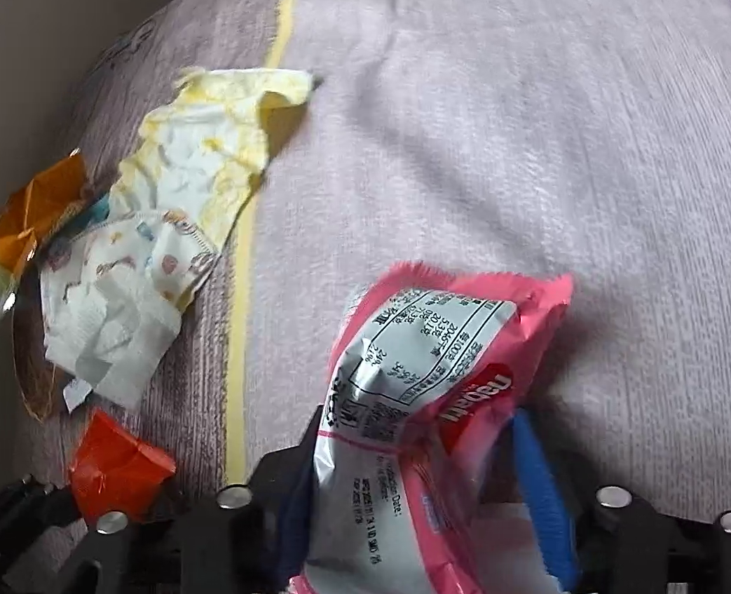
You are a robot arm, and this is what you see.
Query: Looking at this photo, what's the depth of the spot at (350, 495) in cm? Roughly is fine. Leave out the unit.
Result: 9
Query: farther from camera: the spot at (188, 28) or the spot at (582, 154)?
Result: spot at (188, 28)
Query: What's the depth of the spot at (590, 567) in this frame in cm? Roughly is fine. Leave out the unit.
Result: 6
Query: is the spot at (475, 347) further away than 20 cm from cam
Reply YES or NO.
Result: NO
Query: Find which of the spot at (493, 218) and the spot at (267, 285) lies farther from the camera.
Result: spot at (267, 285)
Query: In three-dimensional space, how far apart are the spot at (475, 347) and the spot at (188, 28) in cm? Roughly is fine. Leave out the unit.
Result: 35
